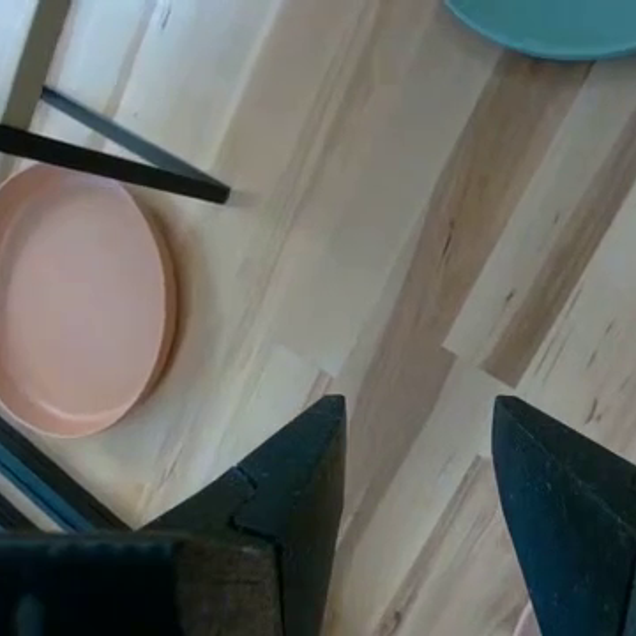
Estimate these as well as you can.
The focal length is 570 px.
Prompt: How far must I push the gripper forward so the fingertips line up with the pink plate near 66,271?
Response: 29.0 centimeters

Prompt: Quick check: fingertips to the pale blue-green plate near 557,29, along the approach axis, how far?
Response: 21.1 centimeters

Prompt: Should the jaws be shifted right to match up with the pink plate near 66,271? True or false?
Response: false

Prompt: lateral delta fingertips to the pale blue-green plate near 557,29
Response: 7.7 centimeters right

